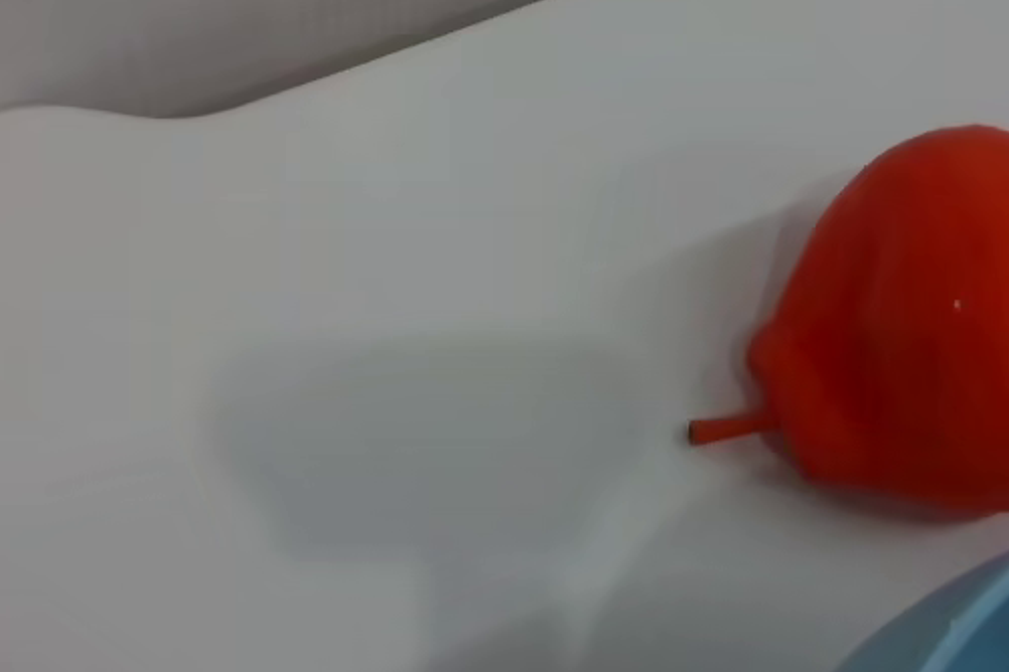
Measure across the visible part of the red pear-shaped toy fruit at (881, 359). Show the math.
True span ≈ 7.2 cm
Endpoints: (881, 157), (881, 491)
Span in pixels = 491 - 157 = 334 px
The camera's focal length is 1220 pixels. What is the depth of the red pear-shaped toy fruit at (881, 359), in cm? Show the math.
Distance = focal length × true span / span in pixels = 1220 × 7.2 / 334 = 26.3 cm
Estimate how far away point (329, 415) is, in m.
0.30
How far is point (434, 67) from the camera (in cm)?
34.4
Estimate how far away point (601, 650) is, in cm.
27.7
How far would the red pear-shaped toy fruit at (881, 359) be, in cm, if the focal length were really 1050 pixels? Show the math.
Distance = focal length × true span / span in pixels = 1050 × 7.2 / 334 = 22.6 cm
